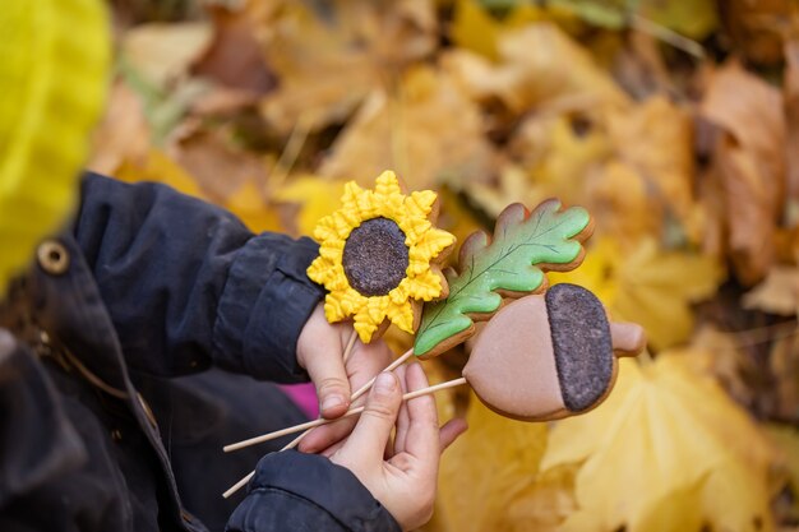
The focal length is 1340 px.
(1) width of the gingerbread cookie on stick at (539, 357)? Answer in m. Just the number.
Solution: 0.051
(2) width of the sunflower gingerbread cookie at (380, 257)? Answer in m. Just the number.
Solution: 0.074
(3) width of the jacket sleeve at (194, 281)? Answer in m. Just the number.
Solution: 0.086
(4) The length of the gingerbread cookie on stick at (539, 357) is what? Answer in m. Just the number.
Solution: 0.180
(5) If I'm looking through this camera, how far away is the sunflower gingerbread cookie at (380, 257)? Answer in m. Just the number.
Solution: 0.598
